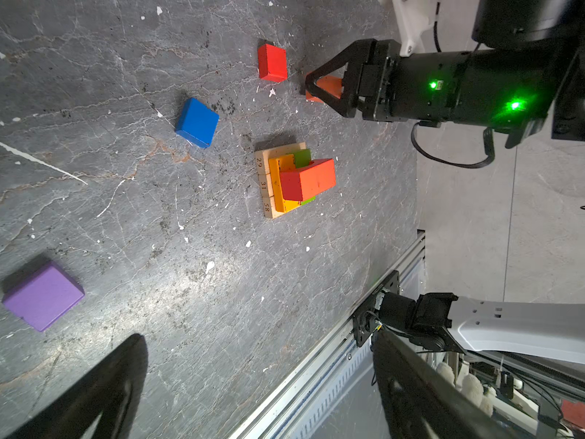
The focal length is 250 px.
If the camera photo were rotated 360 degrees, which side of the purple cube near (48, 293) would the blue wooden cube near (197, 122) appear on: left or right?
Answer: right
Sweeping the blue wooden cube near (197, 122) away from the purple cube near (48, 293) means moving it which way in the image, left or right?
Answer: right
